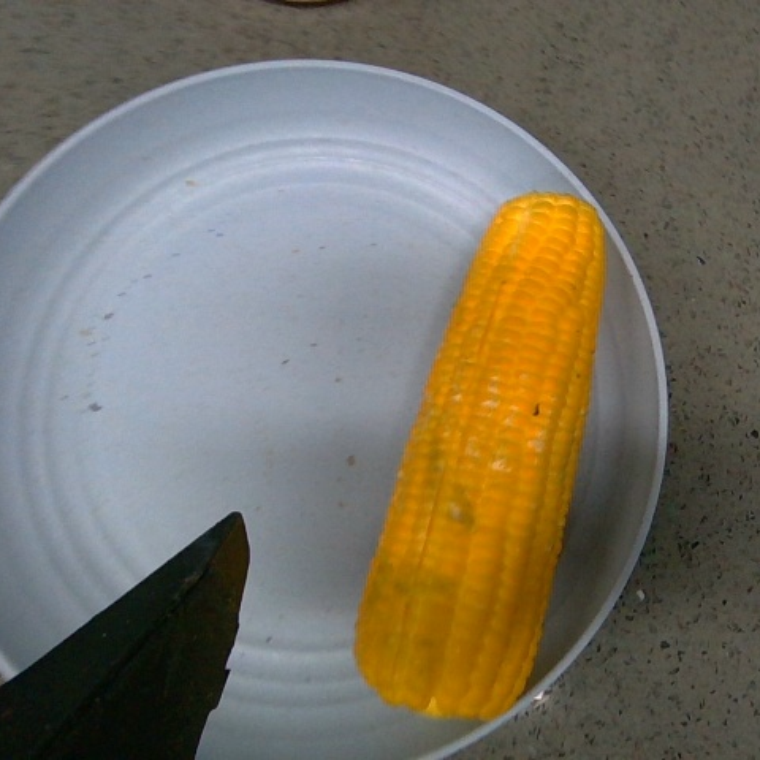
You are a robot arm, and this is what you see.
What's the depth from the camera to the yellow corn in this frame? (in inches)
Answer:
Looks like 6.6 inches.
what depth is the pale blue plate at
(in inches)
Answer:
8.3 inches, roughly.
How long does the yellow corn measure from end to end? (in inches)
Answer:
Maybe 5.9 inches.
